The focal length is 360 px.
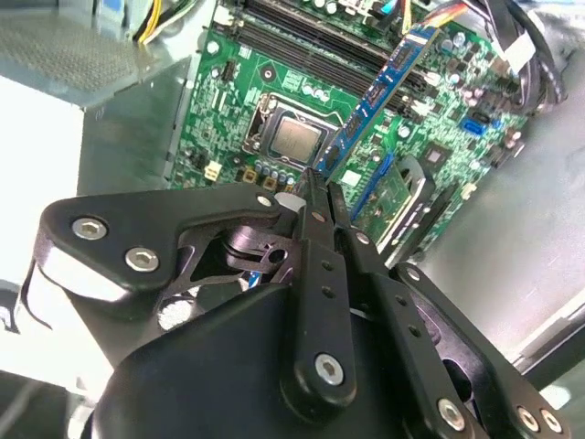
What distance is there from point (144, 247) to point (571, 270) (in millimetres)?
229

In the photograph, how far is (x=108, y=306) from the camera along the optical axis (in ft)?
0.230

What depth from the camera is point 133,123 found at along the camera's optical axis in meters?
0.204

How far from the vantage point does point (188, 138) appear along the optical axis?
0.297m

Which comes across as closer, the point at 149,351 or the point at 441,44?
the point at 149,351

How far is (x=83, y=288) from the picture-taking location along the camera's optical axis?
0.069m

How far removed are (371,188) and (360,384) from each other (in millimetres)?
237

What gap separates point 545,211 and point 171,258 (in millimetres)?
247

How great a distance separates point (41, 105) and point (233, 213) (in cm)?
10.2

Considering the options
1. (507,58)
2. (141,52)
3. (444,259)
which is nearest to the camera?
(507,58)

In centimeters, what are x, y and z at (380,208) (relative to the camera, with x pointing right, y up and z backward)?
(6.6, 0.6, -26.7)

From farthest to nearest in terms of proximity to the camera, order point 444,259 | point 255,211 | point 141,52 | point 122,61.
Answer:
point 444,259, point 141,52, point 122,61, point 255,211

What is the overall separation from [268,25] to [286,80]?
0.129 feet

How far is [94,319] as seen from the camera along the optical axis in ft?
0.229

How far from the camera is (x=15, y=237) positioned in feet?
0.586

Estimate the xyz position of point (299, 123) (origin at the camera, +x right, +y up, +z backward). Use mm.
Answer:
(6, 72, -280)

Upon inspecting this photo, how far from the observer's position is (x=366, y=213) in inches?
11.44

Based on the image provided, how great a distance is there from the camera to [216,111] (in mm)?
284

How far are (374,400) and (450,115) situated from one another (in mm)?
254

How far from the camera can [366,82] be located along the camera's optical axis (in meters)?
0.264

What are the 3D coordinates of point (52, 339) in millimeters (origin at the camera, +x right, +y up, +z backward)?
(-53, -27, -80)

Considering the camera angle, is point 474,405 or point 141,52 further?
point 141,52

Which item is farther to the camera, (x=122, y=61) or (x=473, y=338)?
(x=122, y=61)
